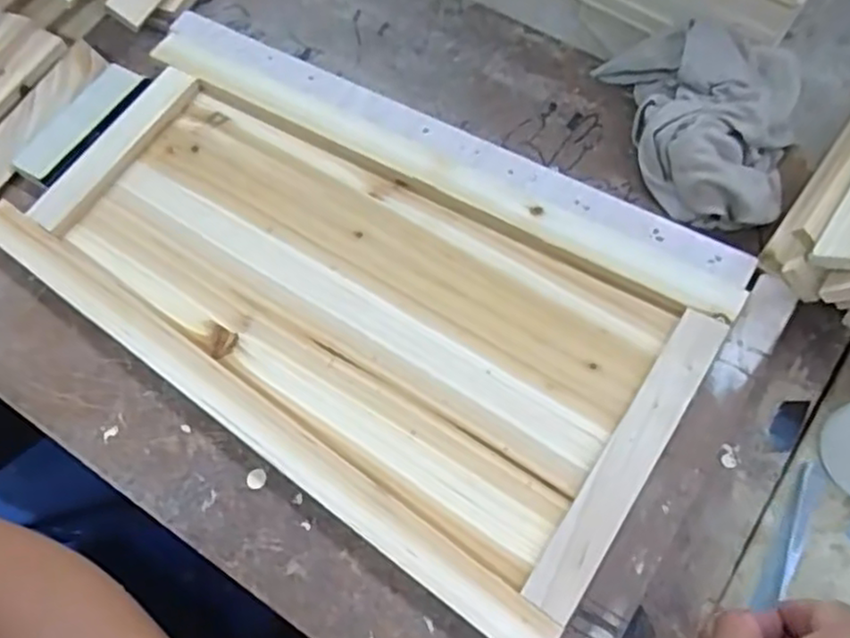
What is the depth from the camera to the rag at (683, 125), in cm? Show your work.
Opposite edges: (697, 20), (699, 228)
Real size across the line of sight ≈ 14.0 cm
Size in pixels = √((699 - 697)² + (228 - 20)²) = 208 px
Focal length ≈ 690 px
Distance = focal length × real size / size in pixels = 690 × 14.0 / 208 = 46.4 cm
